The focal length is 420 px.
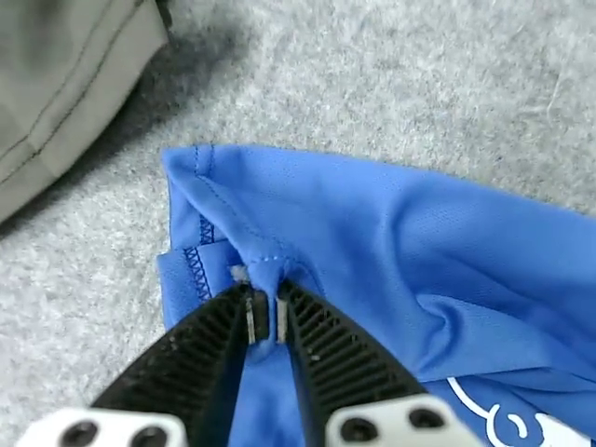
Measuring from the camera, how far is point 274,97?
0.175 metres

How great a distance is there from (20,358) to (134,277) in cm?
5.9

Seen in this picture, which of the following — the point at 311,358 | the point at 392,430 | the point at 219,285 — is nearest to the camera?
the point at 392,430

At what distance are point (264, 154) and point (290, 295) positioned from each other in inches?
2.56

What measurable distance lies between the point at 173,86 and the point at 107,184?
49 mm

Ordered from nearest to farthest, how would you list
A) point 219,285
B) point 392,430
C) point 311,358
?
point 392,430
point 311,358
point 219,285

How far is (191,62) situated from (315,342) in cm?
12.7

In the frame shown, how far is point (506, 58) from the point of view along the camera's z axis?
0.577ft

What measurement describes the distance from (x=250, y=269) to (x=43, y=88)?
9.4 cm

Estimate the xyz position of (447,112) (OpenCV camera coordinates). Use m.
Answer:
(0.067, -0.044, 0.177)

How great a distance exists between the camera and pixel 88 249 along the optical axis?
17.6 centimetres

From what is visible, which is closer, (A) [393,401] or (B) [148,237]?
(A) [393,401]

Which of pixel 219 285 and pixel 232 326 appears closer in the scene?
pixel 232 326

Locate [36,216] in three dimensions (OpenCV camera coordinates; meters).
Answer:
(-0.103, -0.001, 0.175)

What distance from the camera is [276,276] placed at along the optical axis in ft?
0.428

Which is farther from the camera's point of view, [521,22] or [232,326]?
[521,22]

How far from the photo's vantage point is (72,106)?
0.145 m

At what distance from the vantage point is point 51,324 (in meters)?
0.177

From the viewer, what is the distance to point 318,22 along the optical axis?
174mm

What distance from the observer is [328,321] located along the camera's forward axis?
10.6 centimetres

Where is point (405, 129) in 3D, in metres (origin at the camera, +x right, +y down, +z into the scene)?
(0.049, -0.037, 0.177)

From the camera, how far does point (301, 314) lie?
0.112 metres

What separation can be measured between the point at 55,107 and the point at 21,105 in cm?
1.4
